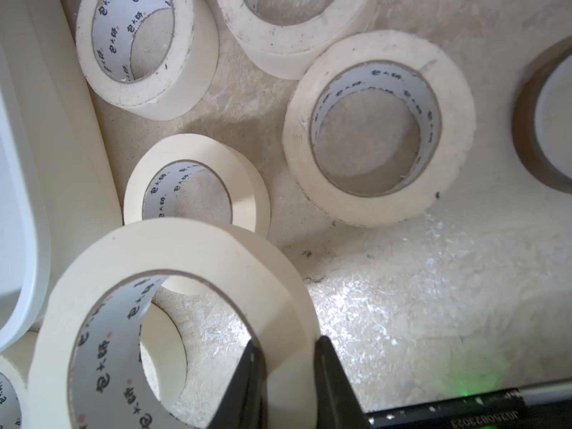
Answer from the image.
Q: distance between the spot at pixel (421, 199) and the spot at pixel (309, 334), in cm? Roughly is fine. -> approximately 11 centimeters
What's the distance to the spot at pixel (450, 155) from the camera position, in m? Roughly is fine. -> approximately 0.15 meters
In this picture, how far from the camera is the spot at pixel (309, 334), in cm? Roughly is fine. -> approximately 8 centimeters
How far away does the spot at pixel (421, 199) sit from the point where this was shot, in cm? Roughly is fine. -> approximately 15 centimeters
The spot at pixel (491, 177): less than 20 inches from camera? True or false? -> true
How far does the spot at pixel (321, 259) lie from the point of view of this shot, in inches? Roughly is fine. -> approximately 8 inches
